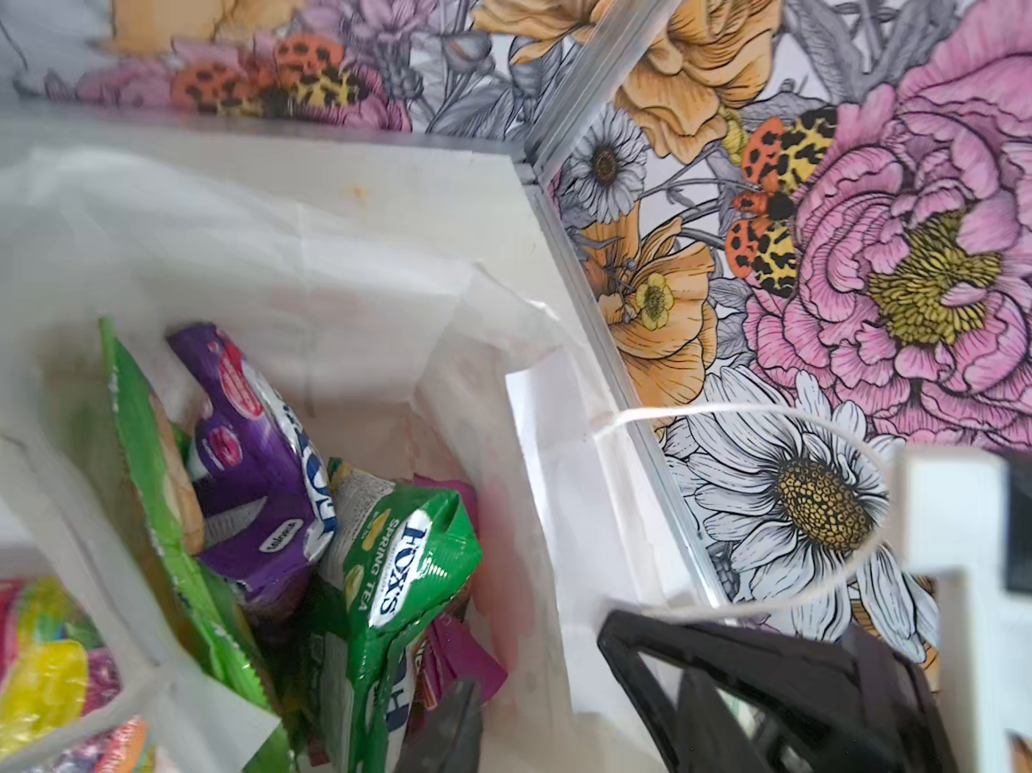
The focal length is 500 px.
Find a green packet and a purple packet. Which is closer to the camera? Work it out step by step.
Green packet: pixel (221, 647), depth ≈ 14.8 cm
Purple packet: pixel (250, 460), depth ≈ 21.3 cm
Comparison: 14.8 < 21.3
Answer: green packet
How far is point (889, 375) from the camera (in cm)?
45.0
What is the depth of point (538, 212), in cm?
62.9
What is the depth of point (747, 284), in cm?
52.4
